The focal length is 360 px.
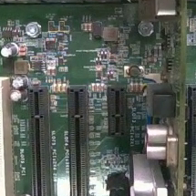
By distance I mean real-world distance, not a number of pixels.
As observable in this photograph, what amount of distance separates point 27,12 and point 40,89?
41 mm

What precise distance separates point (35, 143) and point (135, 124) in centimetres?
5.3

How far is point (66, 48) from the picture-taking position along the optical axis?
0.190m

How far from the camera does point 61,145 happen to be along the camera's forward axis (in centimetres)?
19.7

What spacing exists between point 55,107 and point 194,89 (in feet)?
0.241

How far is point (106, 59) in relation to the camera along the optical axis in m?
0.189

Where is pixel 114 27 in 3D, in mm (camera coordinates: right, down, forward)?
(9, -37, 186)

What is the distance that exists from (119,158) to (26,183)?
0.053m

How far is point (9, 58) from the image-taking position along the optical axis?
193 mm

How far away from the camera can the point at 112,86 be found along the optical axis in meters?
0.184

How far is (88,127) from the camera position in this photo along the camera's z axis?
0.194 metres

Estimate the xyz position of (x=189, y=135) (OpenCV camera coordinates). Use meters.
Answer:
(0.047, 0.019, 0.185)

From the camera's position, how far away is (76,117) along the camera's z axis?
189 mm

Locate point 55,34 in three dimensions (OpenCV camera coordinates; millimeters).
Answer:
(-22, -33, 189)

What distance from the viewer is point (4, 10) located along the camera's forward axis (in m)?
0.190

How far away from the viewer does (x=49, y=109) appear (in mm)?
194
